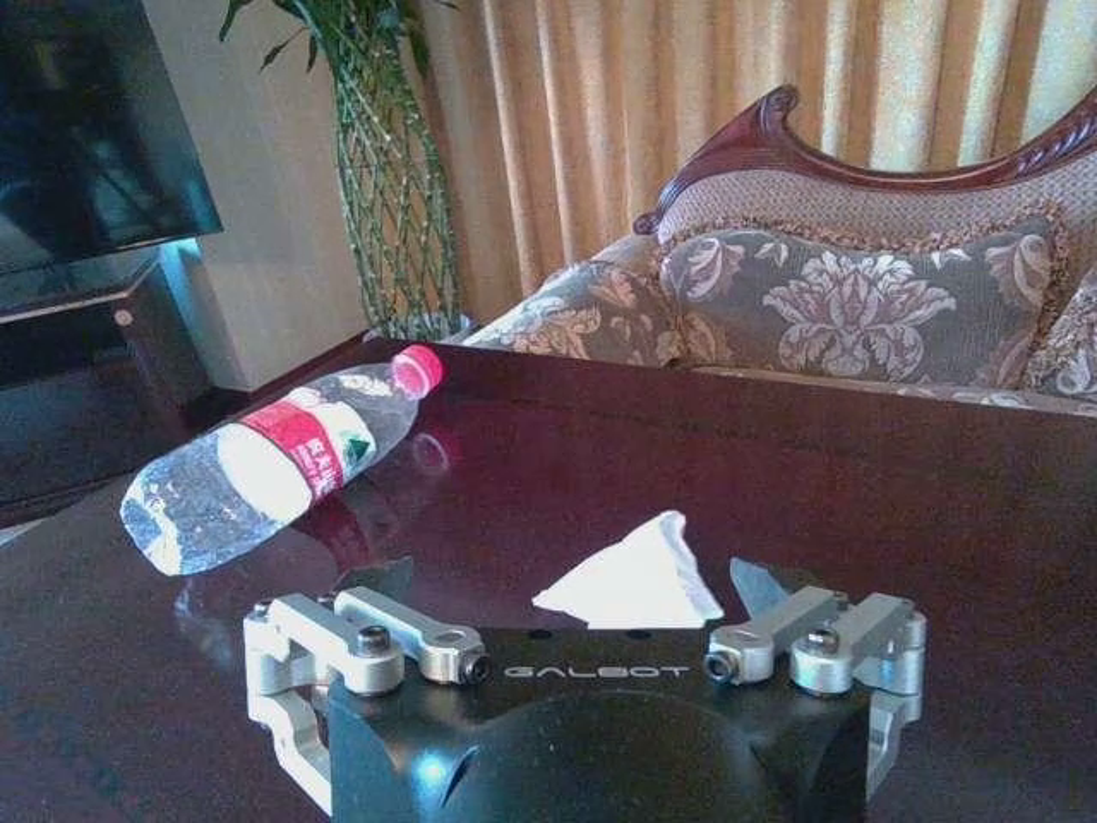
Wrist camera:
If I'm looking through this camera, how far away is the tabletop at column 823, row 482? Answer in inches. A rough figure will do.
13 inches
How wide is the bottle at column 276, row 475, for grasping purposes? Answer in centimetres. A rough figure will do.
6 centimetres
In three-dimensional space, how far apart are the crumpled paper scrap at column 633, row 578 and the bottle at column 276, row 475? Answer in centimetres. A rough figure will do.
19 centimetres
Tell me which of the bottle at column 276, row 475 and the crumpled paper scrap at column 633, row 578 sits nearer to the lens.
the crumpled paper scrap
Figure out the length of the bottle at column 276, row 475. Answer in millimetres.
211 millimetres
